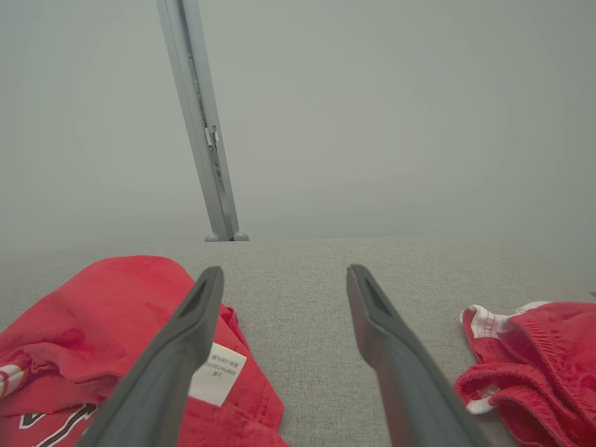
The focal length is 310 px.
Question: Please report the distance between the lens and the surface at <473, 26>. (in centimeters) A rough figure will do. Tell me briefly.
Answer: Measured from the camera, the surface at <473, 26> is 56 centimeters away.

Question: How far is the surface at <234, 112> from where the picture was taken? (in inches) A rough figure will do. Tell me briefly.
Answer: From the lens, the surface at <234, 112> is about 26 inches away.

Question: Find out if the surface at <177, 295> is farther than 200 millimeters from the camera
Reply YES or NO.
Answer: YES

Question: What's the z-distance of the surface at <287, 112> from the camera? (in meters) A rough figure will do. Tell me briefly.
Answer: The distance from the camera to the surface at <287, 112> is 0.65 meters.

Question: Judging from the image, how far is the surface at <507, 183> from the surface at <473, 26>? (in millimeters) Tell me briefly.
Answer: Going straight from the surface at <507, 183> to the surface at <473, 26> covers 312 millimeters.

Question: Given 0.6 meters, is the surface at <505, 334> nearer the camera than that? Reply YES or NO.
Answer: YES

